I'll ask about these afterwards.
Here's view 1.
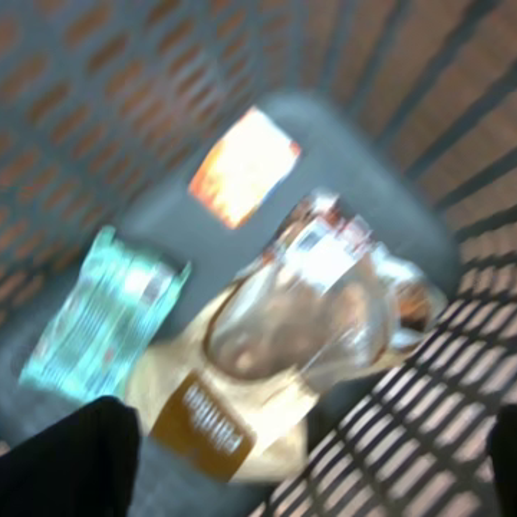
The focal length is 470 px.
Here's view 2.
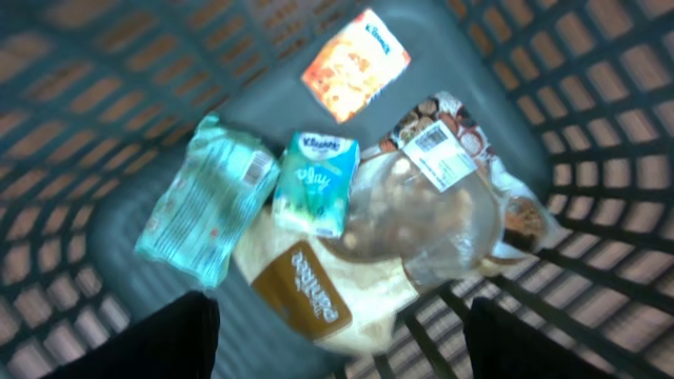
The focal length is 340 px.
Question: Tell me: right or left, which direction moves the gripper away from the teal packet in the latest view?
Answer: right

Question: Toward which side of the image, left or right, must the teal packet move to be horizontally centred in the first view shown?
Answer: right

